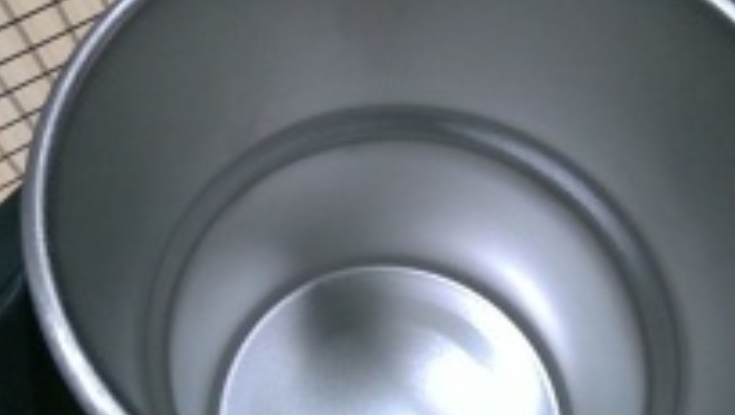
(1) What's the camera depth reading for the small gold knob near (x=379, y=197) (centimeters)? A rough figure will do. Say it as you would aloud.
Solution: No small gold knob visible.
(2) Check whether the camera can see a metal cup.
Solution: Yes.
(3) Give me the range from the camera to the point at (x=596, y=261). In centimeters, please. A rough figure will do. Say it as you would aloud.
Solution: Eleven centimetres.
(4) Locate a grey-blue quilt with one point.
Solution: No grey-blue quilt in this image.
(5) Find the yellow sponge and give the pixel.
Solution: Not in the image.
